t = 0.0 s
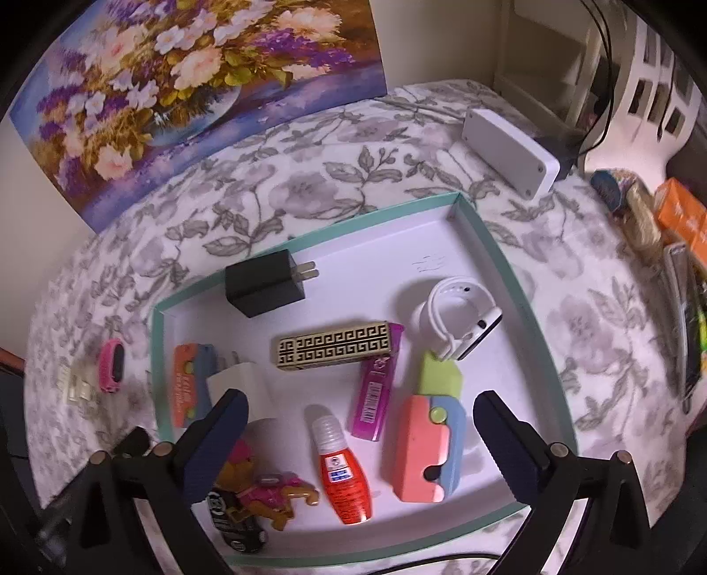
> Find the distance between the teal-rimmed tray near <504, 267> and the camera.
roughly 0.173 m
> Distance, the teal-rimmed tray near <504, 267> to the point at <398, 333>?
roughly 0.091 m
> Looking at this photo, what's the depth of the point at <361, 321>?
roughly 0.199 m
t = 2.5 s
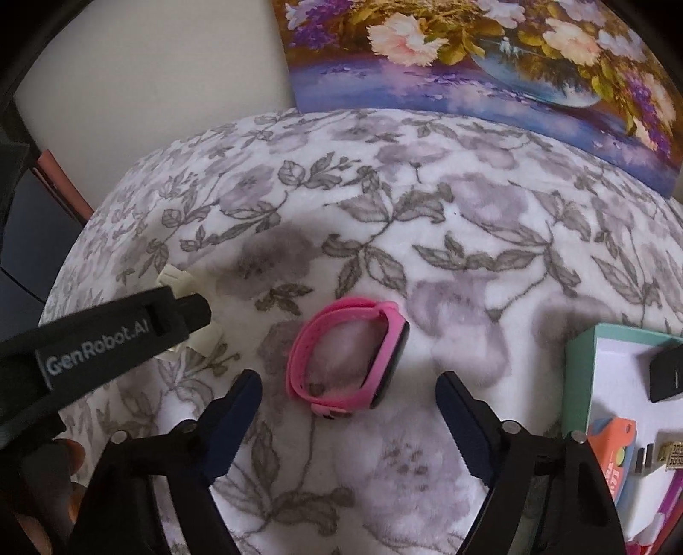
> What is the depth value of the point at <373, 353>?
roughly 0.132 m
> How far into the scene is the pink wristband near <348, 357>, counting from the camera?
roughly 0.133 m
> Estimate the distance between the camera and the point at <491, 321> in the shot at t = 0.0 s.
roughly 0.148 m
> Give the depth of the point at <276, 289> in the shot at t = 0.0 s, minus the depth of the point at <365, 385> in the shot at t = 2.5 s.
0.077 m
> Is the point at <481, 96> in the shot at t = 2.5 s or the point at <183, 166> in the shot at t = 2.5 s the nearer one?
the point at <481, 96> in the shot at t = 2.5 s
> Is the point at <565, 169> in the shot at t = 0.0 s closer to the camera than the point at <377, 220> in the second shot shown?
no
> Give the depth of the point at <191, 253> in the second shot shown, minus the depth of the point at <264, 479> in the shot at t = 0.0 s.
0.051 m
